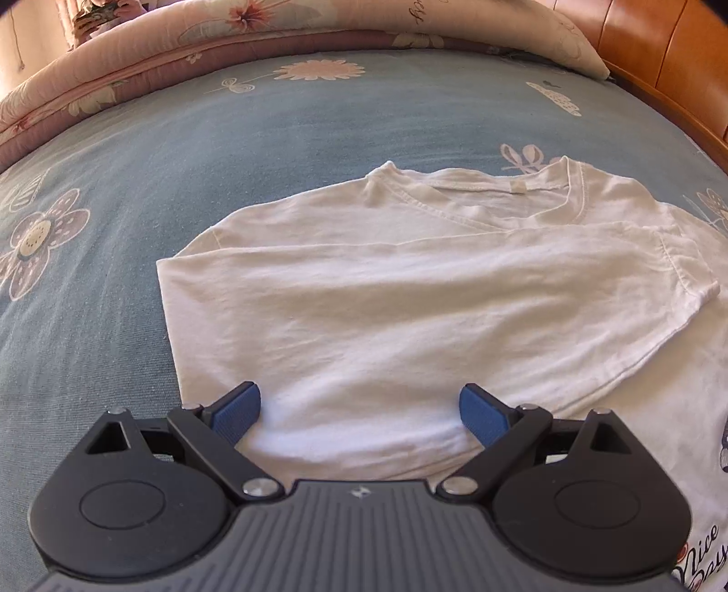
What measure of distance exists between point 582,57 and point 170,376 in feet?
3.370

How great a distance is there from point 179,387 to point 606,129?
0.598 meters

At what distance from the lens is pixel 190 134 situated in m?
0.317

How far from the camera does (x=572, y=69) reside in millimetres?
598

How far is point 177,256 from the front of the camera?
0.641ft

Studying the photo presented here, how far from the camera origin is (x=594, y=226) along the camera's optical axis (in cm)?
22.3

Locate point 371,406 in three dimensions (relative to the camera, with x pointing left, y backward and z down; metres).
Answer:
(-0.005, -0.147, 0.044)

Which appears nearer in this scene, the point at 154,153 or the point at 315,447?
the point at 315,447

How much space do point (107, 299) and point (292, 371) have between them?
0.479ft

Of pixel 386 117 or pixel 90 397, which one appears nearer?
pixel 90 397

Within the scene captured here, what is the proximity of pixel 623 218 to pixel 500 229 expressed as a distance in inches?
5.65

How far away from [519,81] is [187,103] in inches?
21.74

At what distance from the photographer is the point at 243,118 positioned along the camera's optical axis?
1.078ft

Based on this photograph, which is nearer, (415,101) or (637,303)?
(637,303)

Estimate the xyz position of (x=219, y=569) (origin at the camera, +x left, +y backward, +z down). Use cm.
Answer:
(2.1, -3.7, 4.0)

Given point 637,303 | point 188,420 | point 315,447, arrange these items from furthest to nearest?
point 637,303
point 315,447
point 188,420

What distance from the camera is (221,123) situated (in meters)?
0.325

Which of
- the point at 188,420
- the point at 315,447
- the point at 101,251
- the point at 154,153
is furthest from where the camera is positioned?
the point at 154,153

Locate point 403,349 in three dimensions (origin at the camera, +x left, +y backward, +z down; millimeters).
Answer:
(-21, -165, 21)

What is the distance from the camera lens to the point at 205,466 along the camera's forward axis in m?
0.068

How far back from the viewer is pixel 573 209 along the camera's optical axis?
0.762ft

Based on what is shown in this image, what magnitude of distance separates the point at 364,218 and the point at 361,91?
0.876ft

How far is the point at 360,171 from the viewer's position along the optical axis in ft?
0.846
